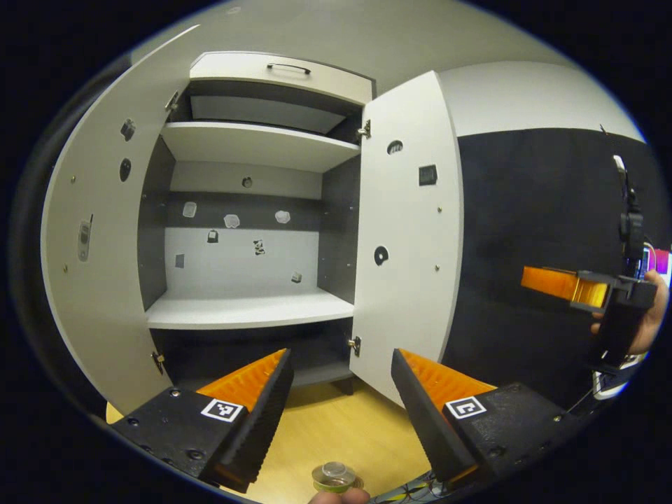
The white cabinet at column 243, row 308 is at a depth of 18.4 in.
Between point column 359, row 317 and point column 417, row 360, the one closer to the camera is point column 417, row 360.
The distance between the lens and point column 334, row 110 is 20.4 in.
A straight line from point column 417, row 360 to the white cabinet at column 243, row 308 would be 17.4 in long.
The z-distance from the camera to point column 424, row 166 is 12.9 in.
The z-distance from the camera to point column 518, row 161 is 34.0 in.
